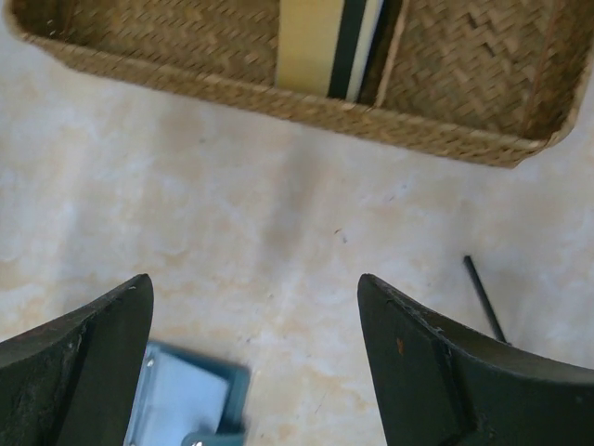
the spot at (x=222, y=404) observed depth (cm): 28
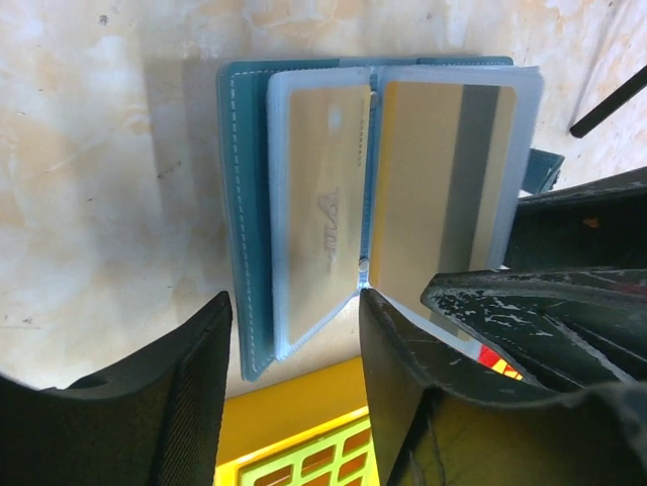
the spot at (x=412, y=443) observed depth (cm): 8
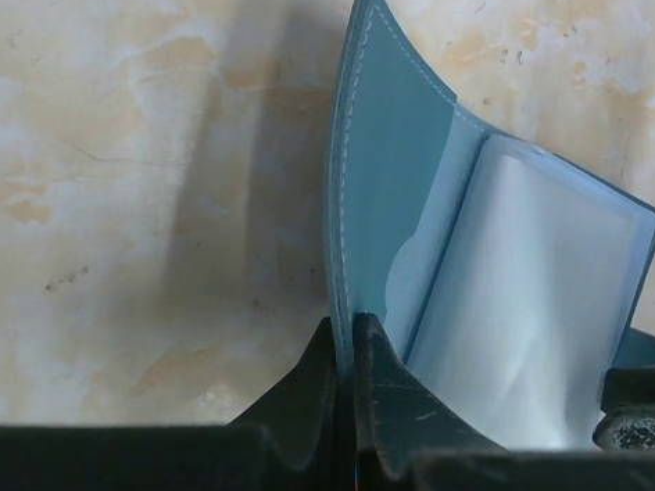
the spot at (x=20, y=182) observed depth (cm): 12
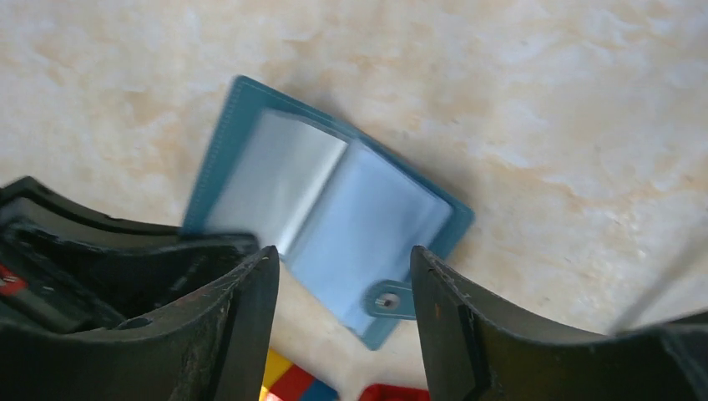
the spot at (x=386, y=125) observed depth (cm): 21
